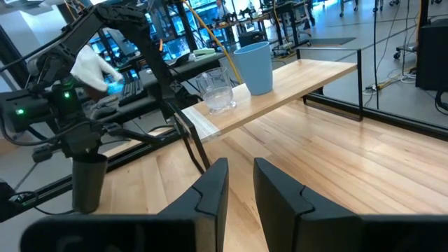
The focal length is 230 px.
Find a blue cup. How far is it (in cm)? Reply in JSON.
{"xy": [253, 56], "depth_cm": 47.5}
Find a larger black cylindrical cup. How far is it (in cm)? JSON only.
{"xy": [89, 164], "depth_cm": 51.6}
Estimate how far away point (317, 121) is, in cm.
63.1
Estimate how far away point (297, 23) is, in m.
4.20
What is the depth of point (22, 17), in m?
4.03
